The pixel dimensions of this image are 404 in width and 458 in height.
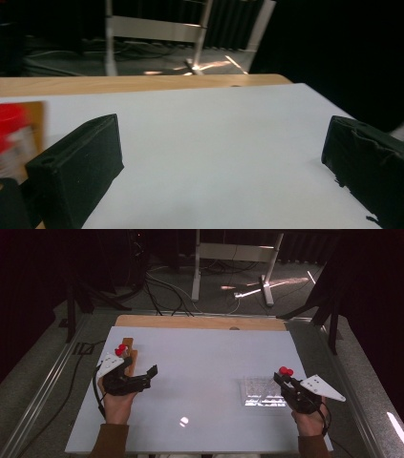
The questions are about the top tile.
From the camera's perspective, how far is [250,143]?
14.70 inches

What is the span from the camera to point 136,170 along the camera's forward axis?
27.5cm

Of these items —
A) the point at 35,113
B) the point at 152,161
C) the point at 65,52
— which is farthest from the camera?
the point at 65,52

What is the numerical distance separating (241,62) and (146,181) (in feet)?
7.580

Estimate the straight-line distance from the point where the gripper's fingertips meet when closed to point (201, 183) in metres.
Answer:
0.191

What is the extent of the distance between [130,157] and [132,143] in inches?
1.08

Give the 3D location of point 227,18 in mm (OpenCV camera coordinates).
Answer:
(281, -1074, 2301)

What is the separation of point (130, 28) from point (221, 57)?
109.4 cm

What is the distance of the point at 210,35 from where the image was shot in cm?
235.9

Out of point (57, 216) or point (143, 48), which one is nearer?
point (57, 216)

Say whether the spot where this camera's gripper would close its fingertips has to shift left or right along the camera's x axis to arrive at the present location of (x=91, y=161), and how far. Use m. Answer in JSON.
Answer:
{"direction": "left", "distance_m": 0.047}

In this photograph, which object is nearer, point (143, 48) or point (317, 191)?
point (317, 191)

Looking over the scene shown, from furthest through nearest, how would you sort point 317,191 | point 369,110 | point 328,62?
point 328,62 → point 369,110 → point 317,191

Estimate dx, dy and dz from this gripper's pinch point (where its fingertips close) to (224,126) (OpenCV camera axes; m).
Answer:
(0.033, 0.014, 0.282)

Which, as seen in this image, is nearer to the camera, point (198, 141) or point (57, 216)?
point (57, 216)

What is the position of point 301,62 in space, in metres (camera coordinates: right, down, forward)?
(0.652, -0.344, 1.352)

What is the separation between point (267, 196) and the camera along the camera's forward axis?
29.3 cm

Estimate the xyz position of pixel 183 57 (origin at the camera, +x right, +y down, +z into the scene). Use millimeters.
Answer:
(-190, -583, 2112)

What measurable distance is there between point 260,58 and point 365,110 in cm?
79.7

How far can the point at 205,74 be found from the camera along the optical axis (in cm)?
194.6

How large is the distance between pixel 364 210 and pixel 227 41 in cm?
242.0

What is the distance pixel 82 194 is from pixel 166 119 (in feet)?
1.009

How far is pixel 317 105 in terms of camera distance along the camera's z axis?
1.861 feet

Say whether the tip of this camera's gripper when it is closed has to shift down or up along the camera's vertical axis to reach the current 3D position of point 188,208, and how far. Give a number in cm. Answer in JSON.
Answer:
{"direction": "down", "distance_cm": 10.6}

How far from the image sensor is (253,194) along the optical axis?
28.9 centimetres

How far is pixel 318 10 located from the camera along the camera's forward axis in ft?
3.957

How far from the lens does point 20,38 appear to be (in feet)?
4.747
